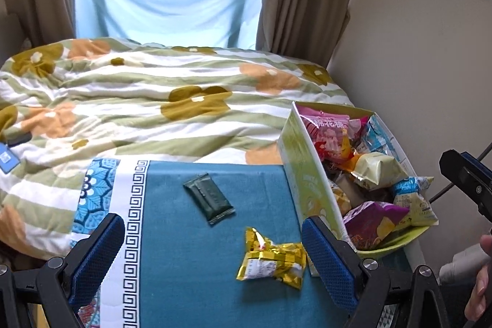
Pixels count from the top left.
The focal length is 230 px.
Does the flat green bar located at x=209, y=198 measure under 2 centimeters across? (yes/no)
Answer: no
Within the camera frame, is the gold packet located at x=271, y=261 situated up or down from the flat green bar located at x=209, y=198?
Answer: down
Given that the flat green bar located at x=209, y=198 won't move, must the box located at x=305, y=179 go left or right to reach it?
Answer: left
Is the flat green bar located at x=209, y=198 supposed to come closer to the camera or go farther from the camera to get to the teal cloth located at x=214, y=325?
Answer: closer
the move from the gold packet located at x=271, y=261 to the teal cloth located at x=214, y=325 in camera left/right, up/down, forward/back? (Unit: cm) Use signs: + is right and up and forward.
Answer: (-8.2, -9.4, -3.3)
